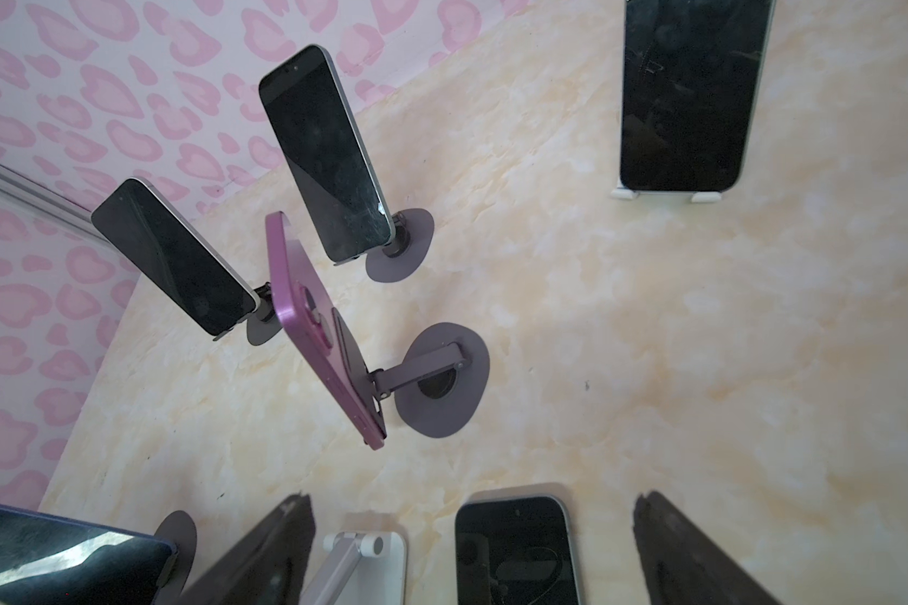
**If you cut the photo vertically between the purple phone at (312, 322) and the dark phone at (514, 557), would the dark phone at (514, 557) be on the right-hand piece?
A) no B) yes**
B

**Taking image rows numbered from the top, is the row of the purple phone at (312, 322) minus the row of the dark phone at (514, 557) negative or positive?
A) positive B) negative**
B

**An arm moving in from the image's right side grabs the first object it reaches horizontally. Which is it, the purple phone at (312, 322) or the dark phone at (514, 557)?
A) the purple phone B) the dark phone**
B

